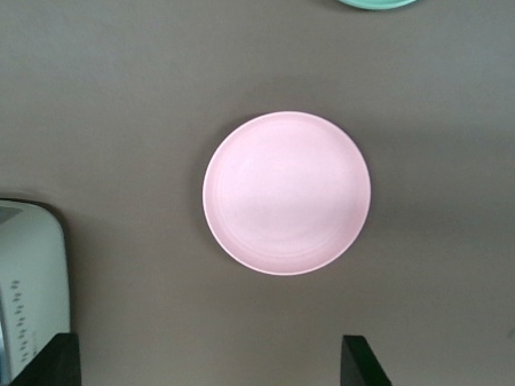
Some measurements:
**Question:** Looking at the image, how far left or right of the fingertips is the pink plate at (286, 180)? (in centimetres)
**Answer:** right 6.9

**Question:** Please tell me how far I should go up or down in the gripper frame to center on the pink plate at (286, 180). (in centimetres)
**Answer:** up 4.5

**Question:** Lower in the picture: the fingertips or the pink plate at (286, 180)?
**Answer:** the fingertips

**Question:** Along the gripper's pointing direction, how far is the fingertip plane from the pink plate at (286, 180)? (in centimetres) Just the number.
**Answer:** 38.9

